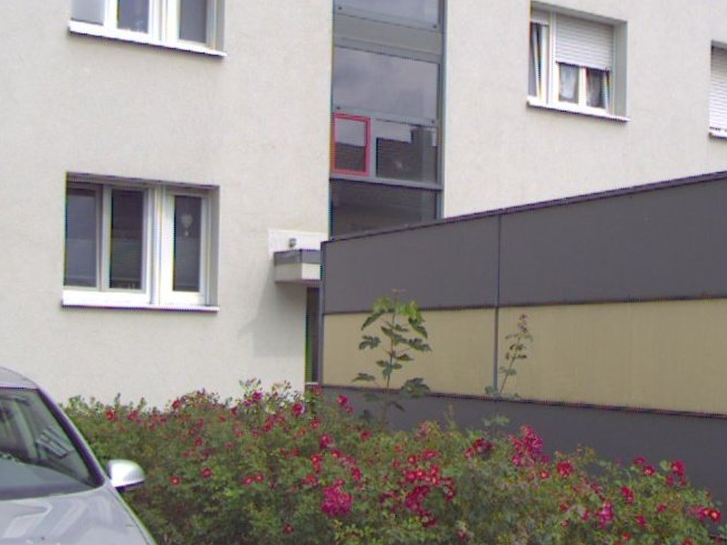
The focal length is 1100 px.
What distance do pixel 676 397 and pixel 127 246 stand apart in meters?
7.99

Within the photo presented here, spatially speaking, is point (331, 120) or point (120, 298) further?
point (331, 120)

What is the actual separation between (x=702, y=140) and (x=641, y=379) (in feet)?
38.2

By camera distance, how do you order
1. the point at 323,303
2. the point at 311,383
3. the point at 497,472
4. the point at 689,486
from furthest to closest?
the point at 323,303 → the point at 311,383 → the point at 689,486 → the point at 497,472

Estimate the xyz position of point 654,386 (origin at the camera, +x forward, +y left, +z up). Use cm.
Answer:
(550, -145, -55)

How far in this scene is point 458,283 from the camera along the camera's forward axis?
696 cm

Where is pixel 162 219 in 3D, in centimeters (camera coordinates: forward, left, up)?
(1235, 225, 56)

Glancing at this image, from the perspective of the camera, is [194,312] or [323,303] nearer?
[323,303]

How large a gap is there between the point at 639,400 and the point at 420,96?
914cm

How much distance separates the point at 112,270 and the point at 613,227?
751 centimetres

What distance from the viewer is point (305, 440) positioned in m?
6.07

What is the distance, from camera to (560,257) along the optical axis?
6242 mm

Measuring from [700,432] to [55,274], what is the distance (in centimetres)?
794

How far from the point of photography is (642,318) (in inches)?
220

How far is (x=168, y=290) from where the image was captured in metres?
12.4

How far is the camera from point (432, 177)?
1392cm

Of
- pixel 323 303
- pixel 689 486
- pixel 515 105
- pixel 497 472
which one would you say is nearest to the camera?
pixel 497 472

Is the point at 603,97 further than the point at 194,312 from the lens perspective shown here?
Yes

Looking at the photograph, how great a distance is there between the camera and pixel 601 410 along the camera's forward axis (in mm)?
5787

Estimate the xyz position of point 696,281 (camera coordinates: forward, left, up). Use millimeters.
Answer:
(5317, -1597, -48)

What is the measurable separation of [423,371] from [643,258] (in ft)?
6.82

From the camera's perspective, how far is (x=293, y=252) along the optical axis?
12.1m

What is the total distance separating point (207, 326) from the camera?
12279 mm
